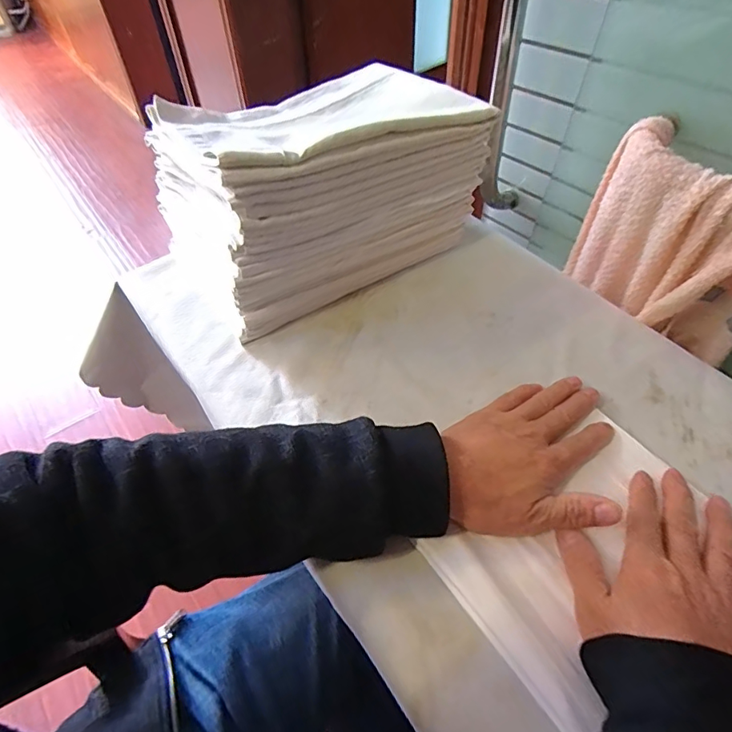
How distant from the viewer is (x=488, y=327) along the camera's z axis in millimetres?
489

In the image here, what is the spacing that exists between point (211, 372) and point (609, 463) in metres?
0.349

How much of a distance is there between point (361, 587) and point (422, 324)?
0.822ft

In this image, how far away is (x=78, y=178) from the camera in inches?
79.65

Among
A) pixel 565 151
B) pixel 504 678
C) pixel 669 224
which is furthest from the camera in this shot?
pixel 565 151

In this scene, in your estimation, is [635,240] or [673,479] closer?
[673,479]

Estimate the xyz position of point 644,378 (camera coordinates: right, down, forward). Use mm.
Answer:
(250, 11, 447)

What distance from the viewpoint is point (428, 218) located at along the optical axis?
512 mm

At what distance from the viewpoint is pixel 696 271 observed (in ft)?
1.459

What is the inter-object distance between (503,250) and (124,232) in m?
1.721

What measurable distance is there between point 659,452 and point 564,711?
0.216m

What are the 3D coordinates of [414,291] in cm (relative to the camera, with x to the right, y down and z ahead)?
(5.1, -7.8, 52.1)

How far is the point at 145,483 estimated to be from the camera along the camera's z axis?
0.288 metres

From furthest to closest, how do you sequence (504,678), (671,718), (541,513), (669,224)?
1. (669,224)
2. (541,513)
3. (504,678)
4. (671,718)

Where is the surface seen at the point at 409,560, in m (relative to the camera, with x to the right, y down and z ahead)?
(0.030, 0.135, 0.346)

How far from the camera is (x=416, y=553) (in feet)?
1.141

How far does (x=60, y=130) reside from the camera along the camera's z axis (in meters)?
2.291

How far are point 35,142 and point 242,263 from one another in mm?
2470

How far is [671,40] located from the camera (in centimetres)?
50.7

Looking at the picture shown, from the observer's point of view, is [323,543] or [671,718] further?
[323,543]

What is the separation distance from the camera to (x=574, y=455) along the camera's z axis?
0.366 metres

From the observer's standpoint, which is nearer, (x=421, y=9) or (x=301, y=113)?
(x=301, y=113)

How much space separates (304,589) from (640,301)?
0.473 metres
